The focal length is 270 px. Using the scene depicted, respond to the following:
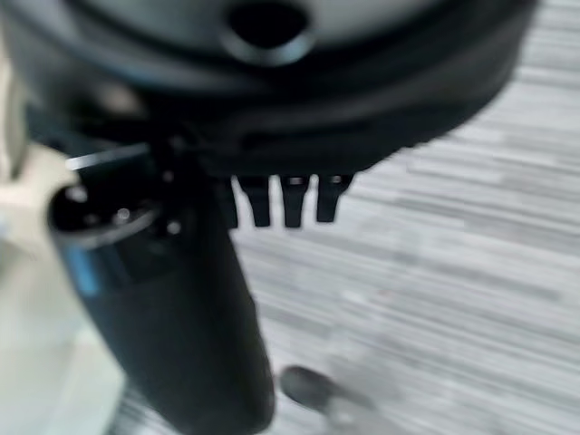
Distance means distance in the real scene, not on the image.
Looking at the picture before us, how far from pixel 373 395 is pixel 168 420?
580 mm

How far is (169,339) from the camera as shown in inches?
2.52

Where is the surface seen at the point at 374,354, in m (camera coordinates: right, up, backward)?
(0.177, -0.265, -0.566)

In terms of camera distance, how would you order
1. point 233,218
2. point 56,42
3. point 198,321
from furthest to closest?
point 233,218 → point 198,321 → point 56,42

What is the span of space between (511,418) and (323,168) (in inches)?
26.84

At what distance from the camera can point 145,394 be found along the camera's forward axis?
7.3cm

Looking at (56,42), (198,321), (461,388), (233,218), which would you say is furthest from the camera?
(461,388)

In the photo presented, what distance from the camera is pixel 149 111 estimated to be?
1.87 inches

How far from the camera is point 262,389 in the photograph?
0.084 meters

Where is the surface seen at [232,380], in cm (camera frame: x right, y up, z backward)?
(-1.5, -4.2, -7.5)

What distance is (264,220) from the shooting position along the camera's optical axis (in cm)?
16.9

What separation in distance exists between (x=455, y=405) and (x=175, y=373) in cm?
63.7

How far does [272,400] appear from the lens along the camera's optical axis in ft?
0.301

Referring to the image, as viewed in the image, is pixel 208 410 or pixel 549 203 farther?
pixel 549 203

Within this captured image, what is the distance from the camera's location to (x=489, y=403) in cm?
50.4

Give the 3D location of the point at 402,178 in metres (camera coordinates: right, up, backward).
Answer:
(0.280, 0.117, -0.672)

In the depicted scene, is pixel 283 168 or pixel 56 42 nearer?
pixel 56 42

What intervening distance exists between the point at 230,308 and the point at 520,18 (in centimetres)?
8.2

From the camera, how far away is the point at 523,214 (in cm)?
59.1

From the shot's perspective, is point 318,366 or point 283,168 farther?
point 318,366

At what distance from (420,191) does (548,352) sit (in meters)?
0.392

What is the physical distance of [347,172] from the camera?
7.6 centimetres
